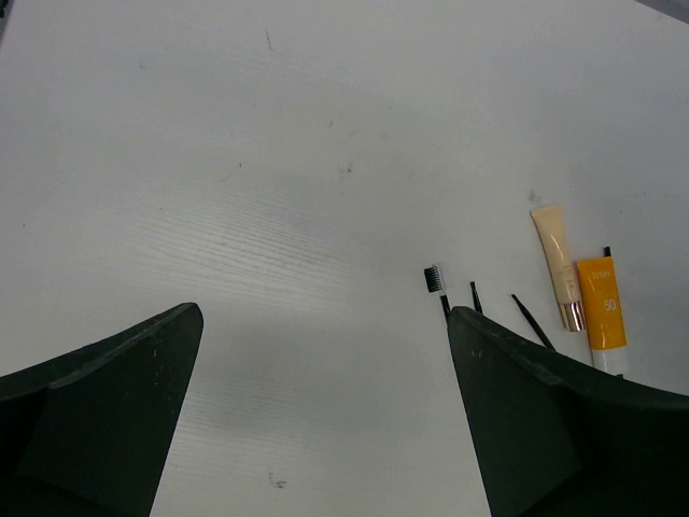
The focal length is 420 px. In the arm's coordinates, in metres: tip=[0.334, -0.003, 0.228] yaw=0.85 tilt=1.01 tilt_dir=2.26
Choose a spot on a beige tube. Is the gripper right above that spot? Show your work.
Beige tube: pixel (559, 264)
Going straight down, the gripper lands at: (270, 311)
Offset right in the picture ≈ 0.280 m
Offset up in the picture ≈ 0.048 m
Picture right, in the arm's axes = (cos(yaw), sin(yaw)) = (cos(0.85), sin(0.85)) = (0.660, 0.751)
Picture up, in the arm's axes = (-sin(yaw), cos(yaw)) = (-0.751, 0.660)
Move = offset right × picture right + offset up × picture up = 0.280 × (0.660, 0.751) + 0.048 × (-0.751, 0.660) = (0.149, 0.242) m
Goal = tip + move = (0.334, -0.003) + (0.149, 0.242) = (0.483, 0.239) m
Distance to move = √(0.149² + 0.242²) = 0.284 m
Lined up (within 0.02 m)? 0.284 ≥ 0.02, so no
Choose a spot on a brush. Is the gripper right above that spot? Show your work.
Brush: pixel (436, 278)
Going straight down, the gripper lands at: (270, 311)
Offset right in the picture ≈ 0.149 m
Offset up in the picture ≈ 0.031 m
Picture right, in the arm's axes = (cos(yaw), sin(yaw)) = (cos(0.85), sin(0.85)) = (0.660, 0.751)
Picture up, in the arm's axes = (-sin(yaw), cos(yaw)) = (-0.751, 0.660)
Move = offset right × picture right + offset up × picture up = 0.149 × (0.660, 0.751) + 0.031 × (-0.751, 0.660) = (0.075, 0.132) m
Goal = tip + move = (0.334, -0.003) + (0.075, 0.132) = (0.409, 0.129) m
Distance to move = √(0.075² + 0.132²) = 0.152 m
Lined up (within 0.02 m)? 0.152 ≥ 0.02, so no
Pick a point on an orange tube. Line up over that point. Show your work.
Orange tube: pixel (600, 307)
Going straight down, the gripper lands at: (270, 311)
Offset right in the picture ≈ 0.317 m
Offset up in the picture ≈ 0.006 m
Picture right, in the arm's axes = (cos(yaw), sin(yaw)) = (cos(0.85), sin(0.85)) = (0.660, 0.751)
Picture up, in the arm's axes = (-sin(yaw), cos(yaw)) = (-0.751, 0.660)
Move = offset right × picture right + offset up × picture up = 0.317 × (0.660, 0.751) + 0.006 × (-0.751, 0.660) = (0.205, 0.242) m
Goal = tip + move = (0.334, -0.003) + (0.205, 0.242) = (0.539, 0.239) m
Distance to move = √(0.205² + 0.242²) = 0.317 m
Lined up before the move (within 0.02 m)? 0.317 ≥ 0.02, so no
